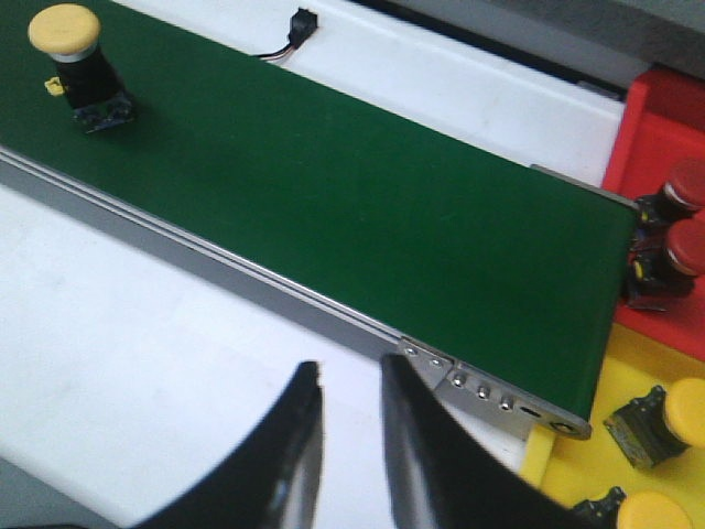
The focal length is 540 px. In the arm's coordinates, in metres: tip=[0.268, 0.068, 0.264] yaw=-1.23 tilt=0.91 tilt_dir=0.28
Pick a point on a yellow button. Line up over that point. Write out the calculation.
Yellow button: at (64, 28)
Spot straight below the gripper: (335, 506)
Gap right in the image: about -0.160 m
Gap up in the image: about 0.241 m
Image right, in the arm's axes = (cos(yaw), sin(yaw)) = (cos(-1.23), sin(-1.23)) = (0.334, -0.942)
Image up, in the arm's axes = (-sin(yaw), cos(yaw)) = (0.942, 0.334)
Move = gap right * image right + gap up * image up = -0.160 * (0.334, -0.942) + 0.241 * (0.942, 0.334) = (0.174, 0.231) m
Goal = tip + move = (0.268, 0.068) + (0.174, 0.231) = (0.442, 0.299) m
Length of the move = sqrt(0.174^2 + 0.231^2) = 0.289 m
Lined up before moving (within 0.02 m)? 0.289 >= 0.02, so no
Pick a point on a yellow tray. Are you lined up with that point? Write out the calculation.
Yellow tray: at (574, 471)
Spot straight below the gripper: (335, 506)
Gap right in the image: about 0.153 m
Gap up in the image: about 0.027 m
Image right, in the arm's axes = (cos(yaw), sin(yaw)) = (cos(-1.23), sin(-1.23)) = (0.334, -0.942)
Image up, in the arm's axes = (-sin(yaw), cos(yaw)) = (0.942, 0.334)
Move = gap right * image right + gap up * image up = 0.153 * (0.334, -0.942) + 0.027 * (0.942, 0.334) = (0.077, -0.135) m
Goal = tip + move = (0.268, 0.068) + (0.077, -0.135) = (0.345, -0.067) m
Length of the move = sqrt(0.077^2 + (-0.135)^2) = 0.155 m
Lined up (within 0.02 m)? 0.155 >= 0.02, so no
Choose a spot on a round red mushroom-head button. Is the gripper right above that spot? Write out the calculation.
Round red mushroom-head button: at (686, 234)
Spot straight below the gripper: (335, 506)
Gap right in the image: about 0.219 m
Gap up in the image: about 0.153 m
Image right, in the arm's axes = (cos(yaw), sin(yaw)) = (cos(-1.23), sin(-1.23)) = (0.334, -0.942)
Image up, in the arm's axes = (-sin(yaw), cos(yaw)) = (0.942, 0.334)
Move = gap right * image right + gap up * image up = 0.219 * (0.334, -0.942) + 0.153 * (0.942, 0.334) = (0.217, -0.155) m
Goal = tip + move = (0.268, 0.068) + (0.217, -0.155) = (0.485, -0.087) m
Length of the move = sqrt(0.217^2 + (-0.155)^2) = 0.267 m
Lined up (within 0.02 m)? 0.267 >= 0.02, so no
